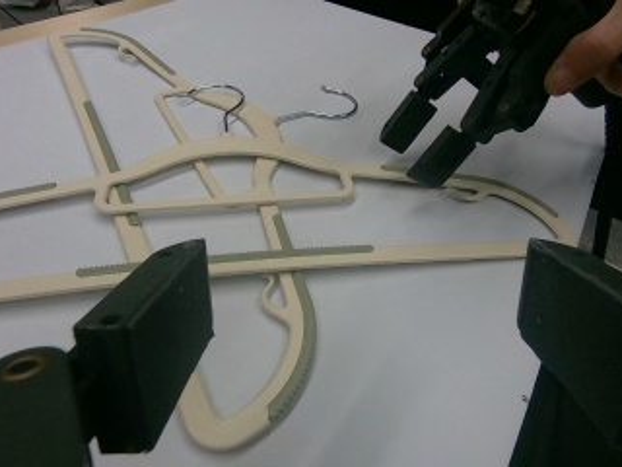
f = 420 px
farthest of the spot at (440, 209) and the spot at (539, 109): the spot at (440, 209)
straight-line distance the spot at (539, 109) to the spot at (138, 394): 23.0 centimeters
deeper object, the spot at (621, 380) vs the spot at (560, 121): the spot at (560, 121)
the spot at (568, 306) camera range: 8.0 centimeters
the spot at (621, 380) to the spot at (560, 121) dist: 37.7 centimeters
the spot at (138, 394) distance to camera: 6.9 centimeters
